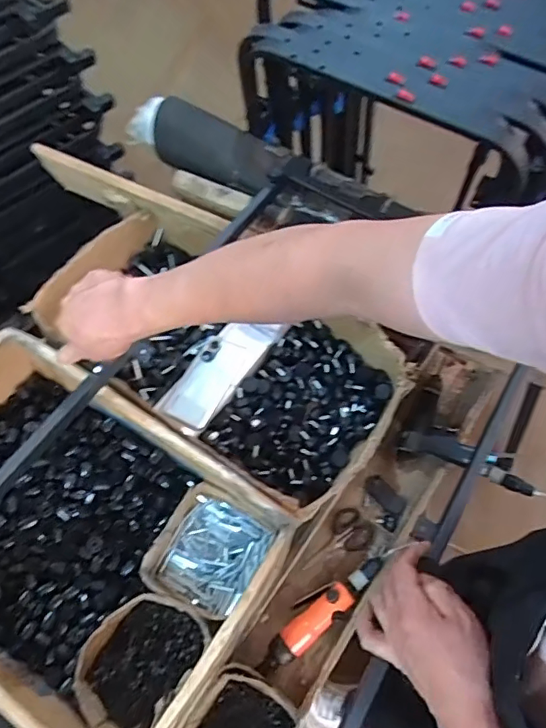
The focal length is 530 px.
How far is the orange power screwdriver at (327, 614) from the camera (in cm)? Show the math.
Edge pixels: (260, 673), (380, 556)
Physical span across the line of sight ~ 25.1 cm
Span in pixels = sqrt((380 - 260)**2 + (673 - 556)**2) = 168 px
Distance from the camera = focal length * physical span / span in pixels = 530 * 25.1 / 168 = 79.2 cm
